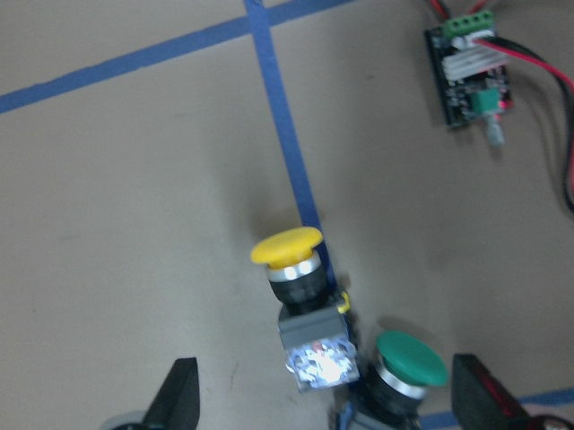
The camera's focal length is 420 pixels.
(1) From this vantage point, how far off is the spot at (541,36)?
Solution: The spot at (541,36) sits about 21.2 cm away.
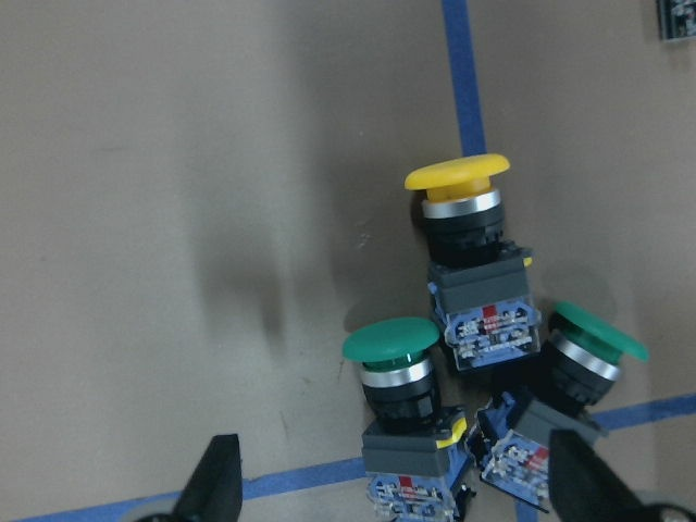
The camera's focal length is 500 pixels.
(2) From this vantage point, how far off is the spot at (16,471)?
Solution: The spot at (16,471) sits about 21.7 cm away.
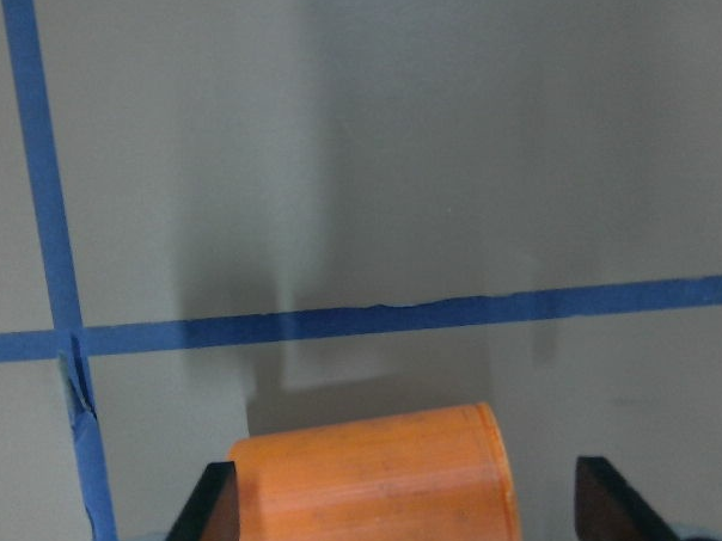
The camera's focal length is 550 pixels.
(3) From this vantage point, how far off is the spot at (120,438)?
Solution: The spot at (120,438) sits about 19.4 cm away.
